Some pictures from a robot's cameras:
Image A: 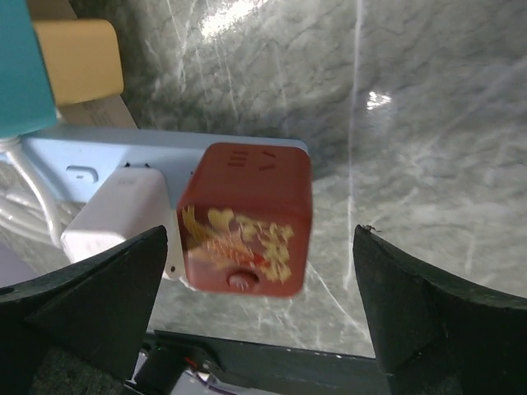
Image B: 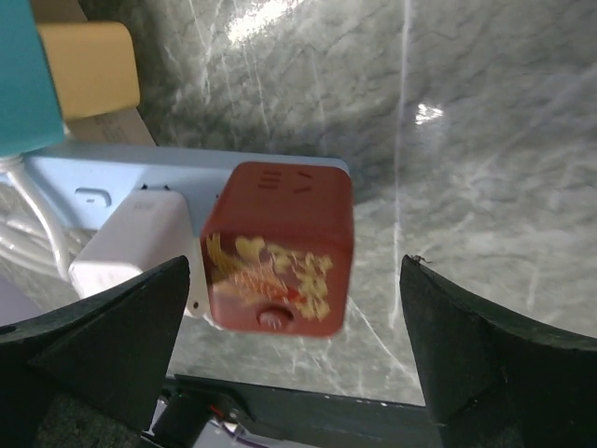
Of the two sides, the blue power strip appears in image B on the left.
